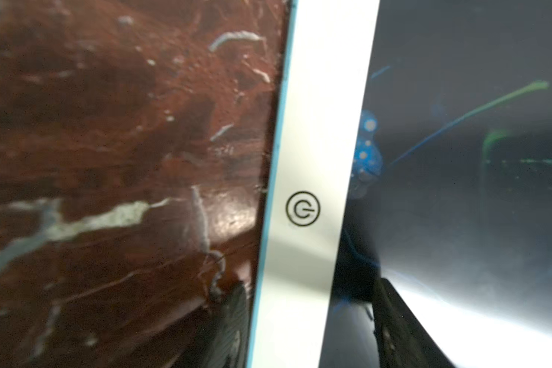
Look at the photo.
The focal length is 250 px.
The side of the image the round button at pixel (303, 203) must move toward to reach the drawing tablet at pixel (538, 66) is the right.
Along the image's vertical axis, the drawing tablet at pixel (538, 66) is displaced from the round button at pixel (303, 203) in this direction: up.
